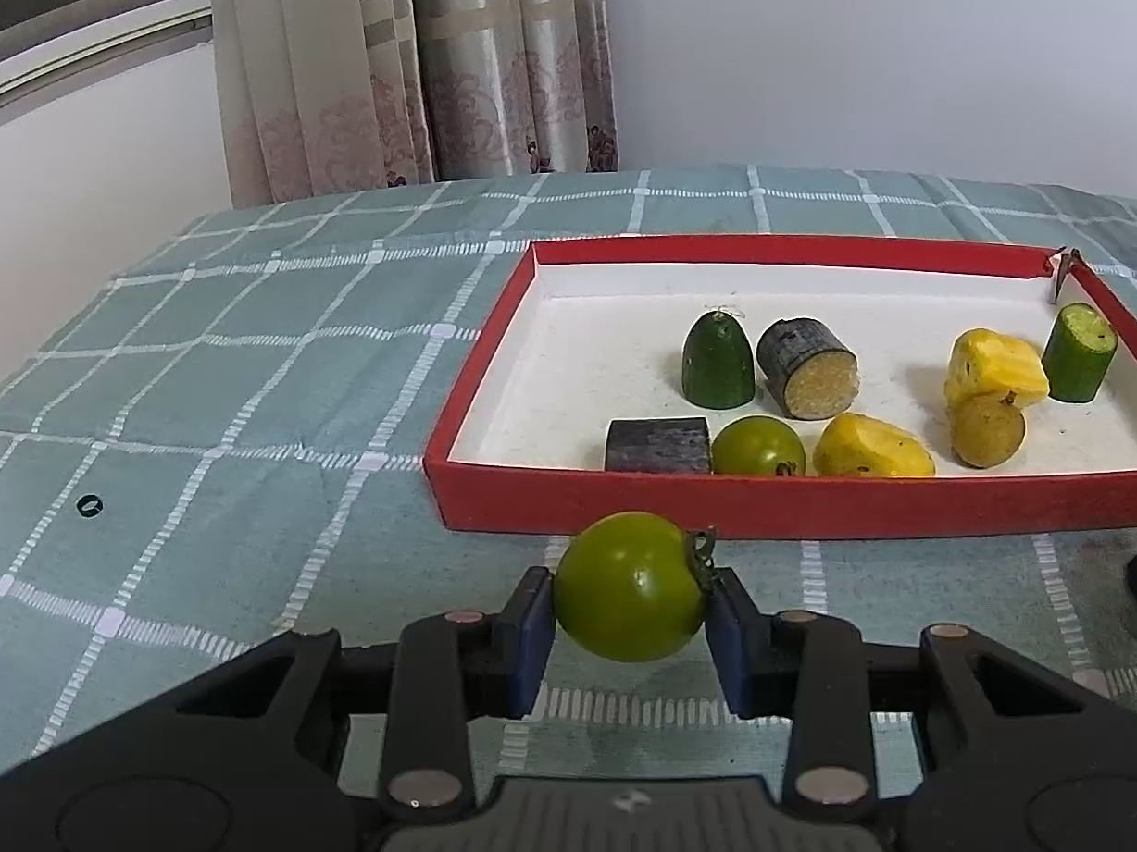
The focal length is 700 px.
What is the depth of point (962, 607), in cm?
20.8
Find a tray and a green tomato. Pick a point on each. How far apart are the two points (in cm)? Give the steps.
Tray: at (577, 348), depth ≈ 34.2 cm
Green tomato: at (628, 594), depth ≈ 13.0 cm
Gap in the image plane ≈ 7.3 cm
Depth gap = 34.2 - 13.0 = 21.2 cm
Distance = √(gap in the image plane² + depth gap²) = √(7.3² + 21.2²) = 22.4 cm
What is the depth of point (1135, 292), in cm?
37.7
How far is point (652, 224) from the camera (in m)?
0.47
